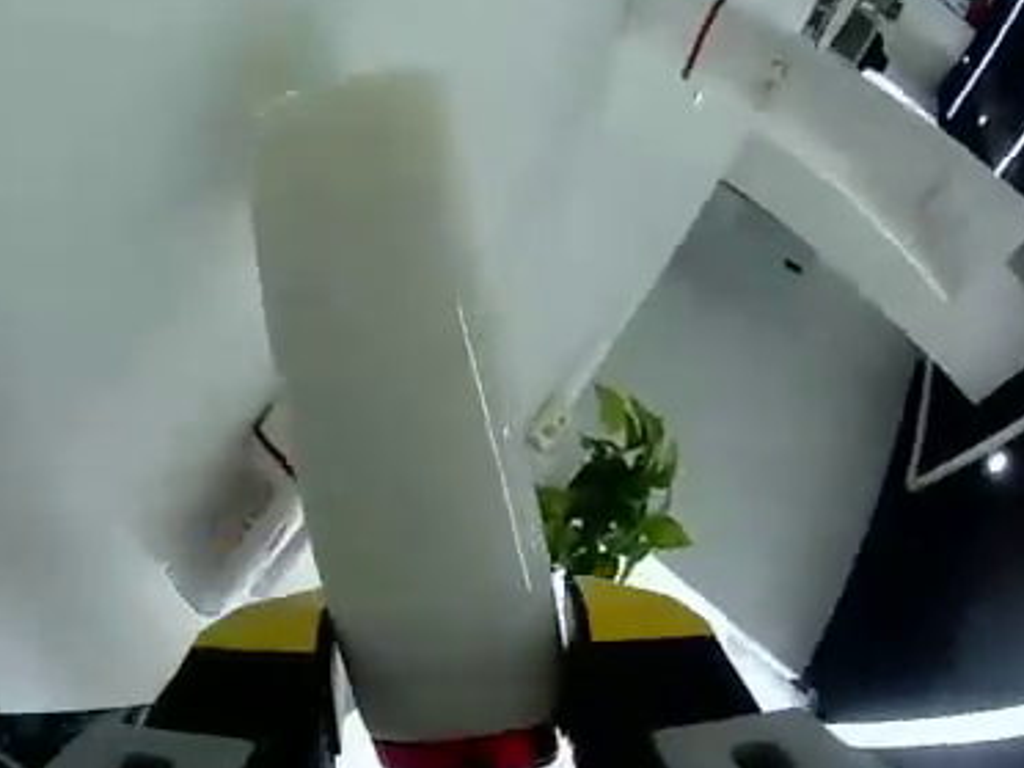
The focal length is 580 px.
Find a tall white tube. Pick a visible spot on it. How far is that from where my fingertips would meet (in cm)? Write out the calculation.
Where the fingertips would meet: at (433, 551), depth ≈ 12.4 cm
Tall white tube: at (414, 483), depth ≈ 8.8 cm
Ahead = object depth − fingertip depth = 8.8 − 12.4 = -3.6 cm
Right of the fingertips ≈ -0.2 cm
Down from the fingertips ≈ -2.6 cm
Straight-line distance = √(ahead² + right² + down²) = √((-3.6)² + (-0.2)² + (-2.6)²) = 4.4 cm
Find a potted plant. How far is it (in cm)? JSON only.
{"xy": [604, 521], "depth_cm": 92.1}
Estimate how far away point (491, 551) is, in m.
0.087
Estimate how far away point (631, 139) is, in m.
0.334
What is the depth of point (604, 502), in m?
0.940
